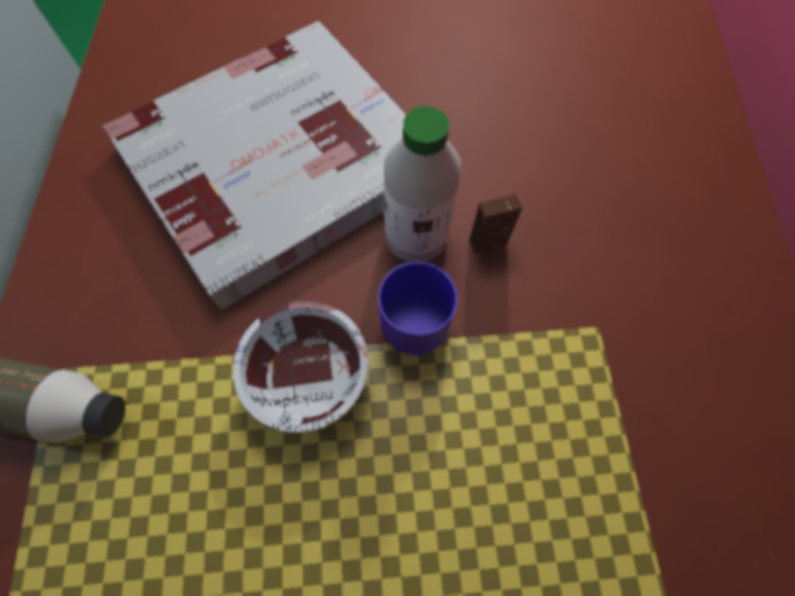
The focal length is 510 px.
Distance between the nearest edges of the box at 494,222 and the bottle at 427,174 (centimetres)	1.9
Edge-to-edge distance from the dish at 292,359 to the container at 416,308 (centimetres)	1.9
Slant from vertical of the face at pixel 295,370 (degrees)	90
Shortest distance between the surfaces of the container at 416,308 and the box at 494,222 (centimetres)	5.5
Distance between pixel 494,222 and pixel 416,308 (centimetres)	9.4
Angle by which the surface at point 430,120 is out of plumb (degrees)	90
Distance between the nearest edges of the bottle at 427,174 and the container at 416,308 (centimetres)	2.8
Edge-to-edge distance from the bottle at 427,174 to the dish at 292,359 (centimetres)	8.1
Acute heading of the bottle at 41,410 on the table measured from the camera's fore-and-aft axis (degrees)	81
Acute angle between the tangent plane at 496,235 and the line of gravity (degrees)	0
